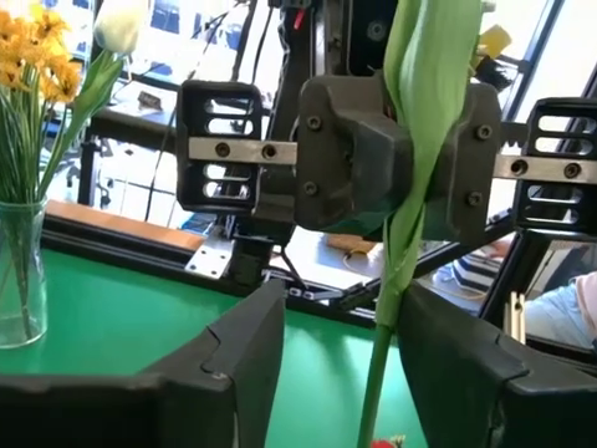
Question: Give me the side offset to the white tulip @ (111, 32), measured from the fingertips. (in m) Answer in JSON. Count right as positive.
Answer: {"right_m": -0.16}

Question: Say the move that gets the fingers lined up with the green stem @ (384, 340). (in m) Answer in JSON. Use signs: + is right and down.
Answer: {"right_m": 0.01, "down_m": 0.01}

Question: According to the camera on the gripper, do we move up or down to point at the white tulip @ (111, 32)? Answer in JSON.
Answer: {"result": "up"}

Question: Suppose you drive the end effector forward by 0.5 m. Would you still come up short of the white tulip @ (111, 32)? Answer in JSON.
Answer: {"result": false}

